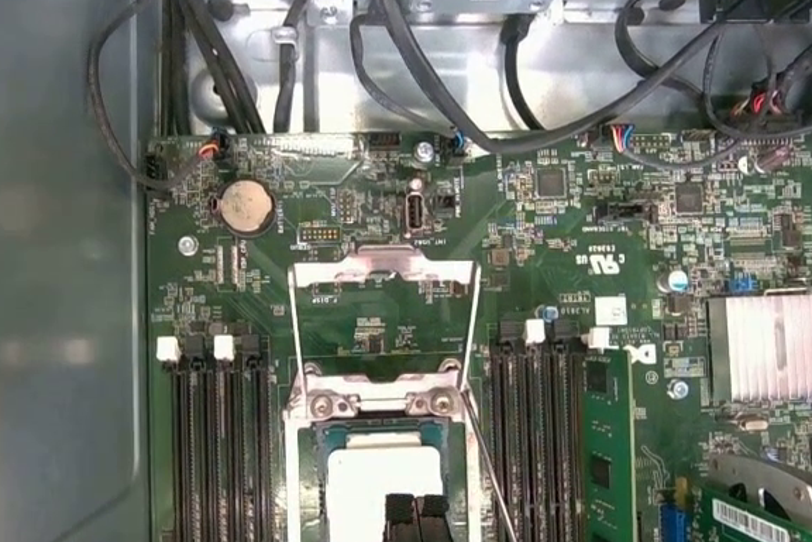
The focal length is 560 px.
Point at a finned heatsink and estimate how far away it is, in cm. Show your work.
Location: (771, 343)
Edge pixels: (769, 296), (774, 399)
Size in pixels = √((774 - 769)² + (399 - 296)²) = 103 px
Actual size ≈ 4.1 cm
Distance = focal length · actual size / size in pixels = 560 · 4.1 / 103 = 22.3 cm
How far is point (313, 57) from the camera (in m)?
0.242
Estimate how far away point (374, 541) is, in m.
0.207
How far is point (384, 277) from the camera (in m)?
0.221
